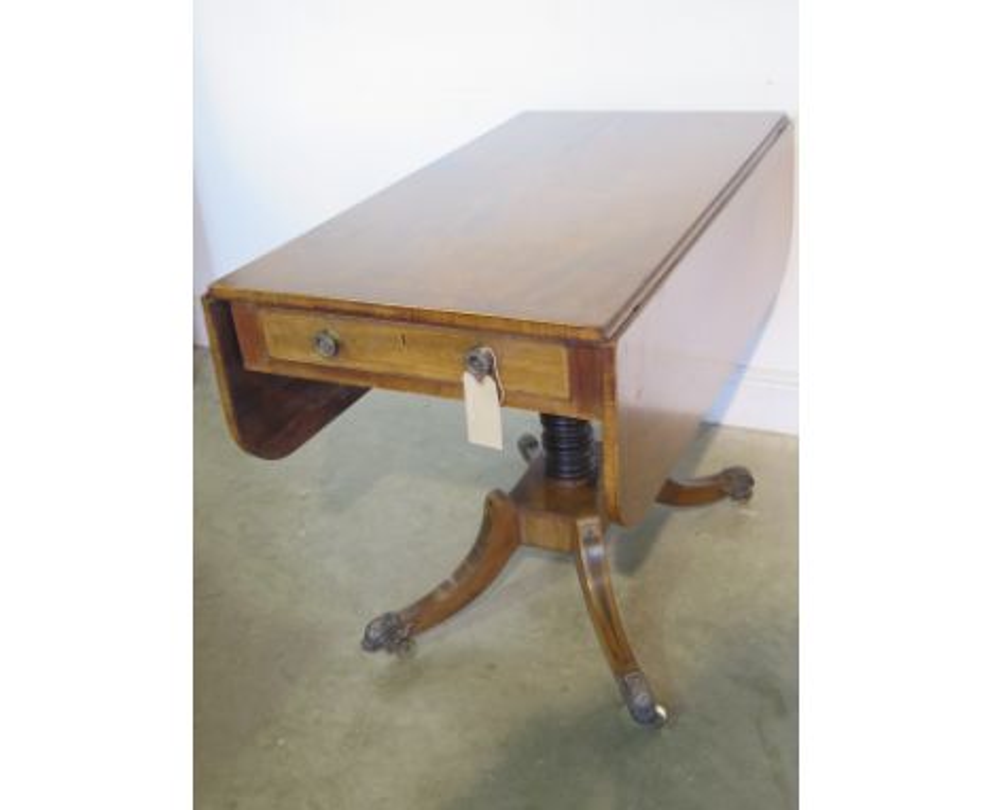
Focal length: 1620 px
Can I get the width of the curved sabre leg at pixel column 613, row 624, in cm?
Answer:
4 cm.
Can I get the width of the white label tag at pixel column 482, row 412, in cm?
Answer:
5 cm.
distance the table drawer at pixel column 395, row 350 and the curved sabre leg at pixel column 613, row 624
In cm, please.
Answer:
63 cm.
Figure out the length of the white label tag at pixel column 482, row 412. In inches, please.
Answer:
4 in.
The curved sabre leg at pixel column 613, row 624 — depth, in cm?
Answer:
255 cm.
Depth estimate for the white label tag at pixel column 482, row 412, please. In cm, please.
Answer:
217 cm.
